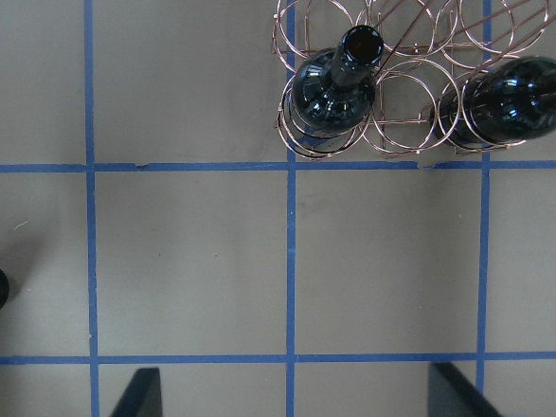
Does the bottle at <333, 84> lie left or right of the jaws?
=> Right.
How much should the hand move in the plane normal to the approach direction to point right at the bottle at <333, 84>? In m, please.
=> 0.046 m right and 0.141 m up.
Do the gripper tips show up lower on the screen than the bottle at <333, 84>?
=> Yes.
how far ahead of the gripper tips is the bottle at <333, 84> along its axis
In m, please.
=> 0.195 m.
